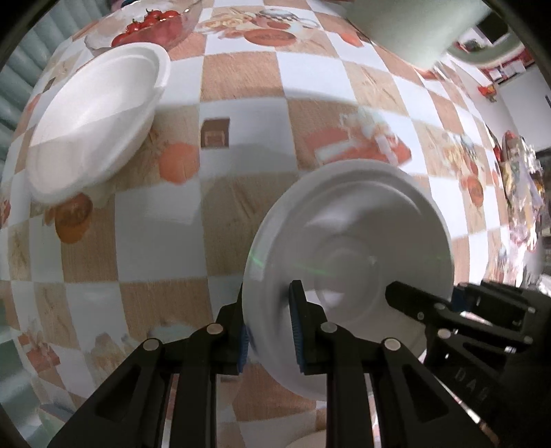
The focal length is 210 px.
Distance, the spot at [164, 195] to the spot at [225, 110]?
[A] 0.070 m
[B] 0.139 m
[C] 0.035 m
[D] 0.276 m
[A]
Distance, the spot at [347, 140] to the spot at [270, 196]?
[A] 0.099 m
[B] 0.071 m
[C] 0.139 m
[B]
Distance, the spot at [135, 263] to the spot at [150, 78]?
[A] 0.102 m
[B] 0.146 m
[B]
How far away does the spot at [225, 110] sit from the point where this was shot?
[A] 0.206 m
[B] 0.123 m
[B]
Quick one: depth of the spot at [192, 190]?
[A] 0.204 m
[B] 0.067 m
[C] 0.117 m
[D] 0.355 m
[C]
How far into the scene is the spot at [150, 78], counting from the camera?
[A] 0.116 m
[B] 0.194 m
[A]
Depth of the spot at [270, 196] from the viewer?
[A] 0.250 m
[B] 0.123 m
[B]
